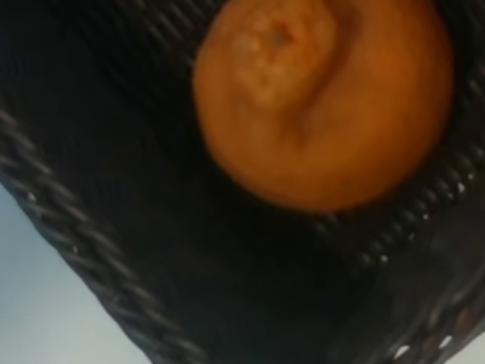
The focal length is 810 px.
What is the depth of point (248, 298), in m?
0.291
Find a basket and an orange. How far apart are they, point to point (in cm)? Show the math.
Basket: at (50, 2), depth ≈ 34.9 cm
Orange: at (325, 65), depth ≈ 26.8 cm
Difference in the image plane ≈ 11.7 cm
Depth difference = 34.9 − 26.8 = 8.1 cm
Total distance = √(difference in the image plane² + depth difference²) = √(11.7² + 8.1²) = 14.2 cm
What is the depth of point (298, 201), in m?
0.297
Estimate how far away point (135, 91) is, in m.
0.341
